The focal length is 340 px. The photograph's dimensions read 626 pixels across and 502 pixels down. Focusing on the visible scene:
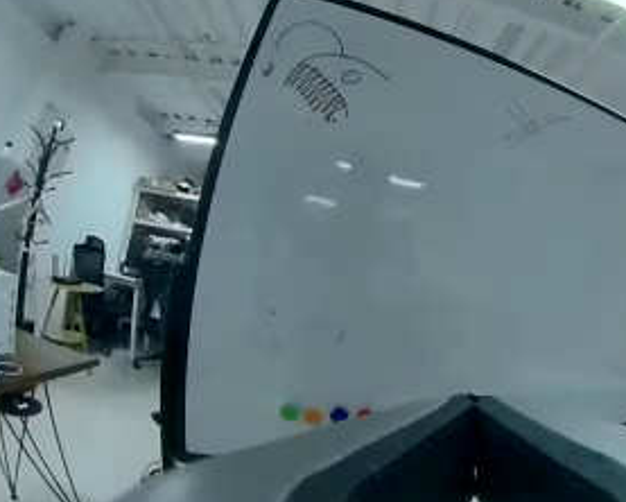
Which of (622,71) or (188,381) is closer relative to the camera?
(188,381)

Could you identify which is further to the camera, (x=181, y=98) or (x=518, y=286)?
(x=181, y=98)

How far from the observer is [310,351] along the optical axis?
59.8 cm

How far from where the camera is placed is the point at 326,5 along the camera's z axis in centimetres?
64.1

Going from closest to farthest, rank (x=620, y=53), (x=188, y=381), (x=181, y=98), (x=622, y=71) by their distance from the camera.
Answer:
1. (x=188, y=381)
2. (x=620, y=53)
3. (x=622, y=71)
4. (x=181, y=98)

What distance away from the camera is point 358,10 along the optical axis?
2.104 feet

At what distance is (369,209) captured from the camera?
61.6 cm

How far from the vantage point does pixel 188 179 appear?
4.75m

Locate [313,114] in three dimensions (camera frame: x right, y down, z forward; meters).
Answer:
(-0.011, -0.247, 0.627)

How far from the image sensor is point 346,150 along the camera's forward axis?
623 mm

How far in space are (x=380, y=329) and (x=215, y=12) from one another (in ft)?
9.45

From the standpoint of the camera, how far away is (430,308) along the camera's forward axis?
0.60 m

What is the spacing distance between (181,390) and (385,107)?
613 mm

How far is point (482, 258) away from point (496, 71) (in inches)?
17.39

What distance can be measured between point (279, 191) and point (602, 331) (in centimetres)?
78.3

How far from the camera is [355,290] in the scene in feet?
1.99

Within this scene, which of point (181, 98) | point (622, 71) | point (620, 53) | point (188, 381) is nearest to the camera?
point (188, 381)

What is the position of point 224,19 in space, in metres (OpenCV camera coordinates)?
(-0.830, -1.760, 2.582)

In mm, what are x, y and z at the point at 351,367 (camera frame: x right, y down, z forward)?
(57, 202, 595)

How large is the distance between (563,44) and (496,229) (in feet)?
6.89

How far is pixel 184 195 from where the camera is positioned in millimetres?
4483

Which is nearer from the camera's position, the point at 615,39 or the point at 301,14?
the point at 301,14

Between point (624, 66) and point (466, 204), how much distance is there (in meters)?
2.35
